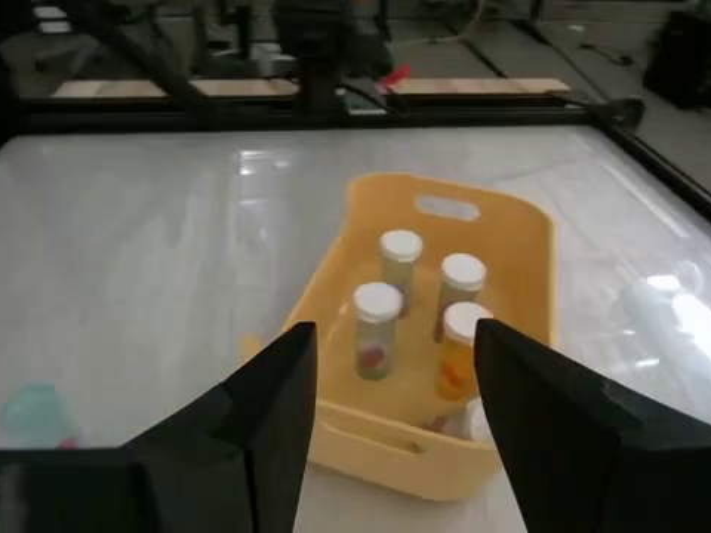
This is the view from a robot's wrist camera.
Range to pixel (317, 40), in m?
Looks like 0.530 metres.
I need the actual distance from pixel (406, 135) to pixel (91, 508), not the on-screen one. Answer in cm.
That's roughly 58.3 centimetres.
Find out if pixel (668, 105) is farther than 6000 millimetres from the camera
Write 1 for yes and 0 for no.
0
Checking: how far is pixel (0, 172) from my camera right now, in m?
0.497 metres.
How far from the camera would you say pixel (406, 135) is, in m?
The depth is 0.586 metres.
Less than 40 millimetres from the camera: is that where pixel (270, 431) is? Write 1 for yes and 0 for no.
0
